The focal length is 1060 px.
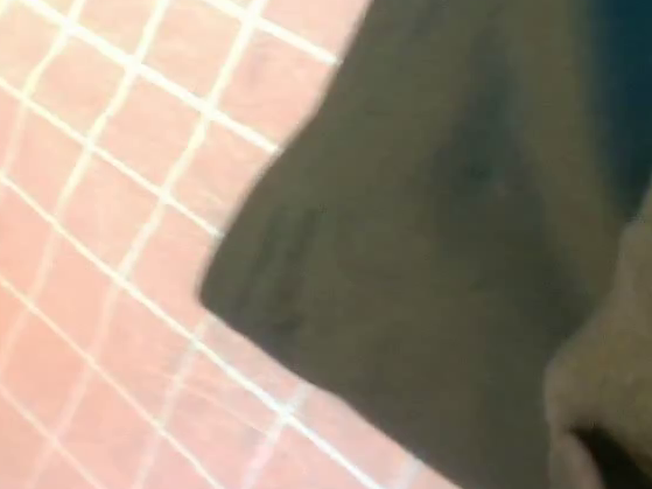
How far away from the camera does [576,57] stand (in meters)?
0.34

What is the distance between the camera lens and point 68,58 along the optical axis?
474mm

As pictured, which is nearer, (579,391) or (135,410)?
(579,391)

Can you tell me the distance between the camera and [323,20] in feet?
1.31

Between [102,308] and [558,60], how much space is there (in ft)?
0.70

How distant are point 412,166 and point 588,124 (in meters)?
0.06

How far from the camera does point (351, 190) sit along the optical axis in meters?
0.38

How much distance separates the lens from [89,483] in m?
0.43

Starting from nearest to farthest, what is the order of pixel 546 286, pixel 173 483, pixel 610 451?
pixel 610 451 < pixel 546 286 < pixel 173 483

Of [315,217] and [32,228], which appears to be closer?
[315,217]

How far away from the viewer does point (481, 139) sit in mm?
353

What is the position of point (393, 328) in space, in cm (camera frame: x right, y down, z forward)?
(2.3, 2.8, 35.9)

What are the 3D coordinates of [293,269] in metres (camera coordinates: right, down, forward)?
(-0.012, 0.009, 0.386)

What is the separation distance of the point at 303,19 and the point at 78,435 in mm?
195

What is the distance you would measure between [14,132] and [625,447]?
429mm

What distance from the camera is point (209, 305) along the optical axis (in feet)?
1.32

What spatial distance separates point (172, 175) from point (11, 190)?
0.10 metres

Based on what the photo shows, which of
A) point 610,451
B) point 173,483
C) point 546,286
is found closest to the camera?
point 610,451

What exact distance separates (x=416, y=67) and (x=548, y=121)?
0.06m

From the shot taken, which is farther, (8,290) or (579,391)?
(8,290)

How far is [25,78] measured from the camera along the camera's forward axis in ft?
1.60

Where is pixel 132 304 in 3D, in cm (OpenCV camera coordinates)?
(-8.0, 2.5, 43.2)

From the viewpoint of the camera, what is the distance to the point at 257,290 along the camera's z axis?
1.289ft
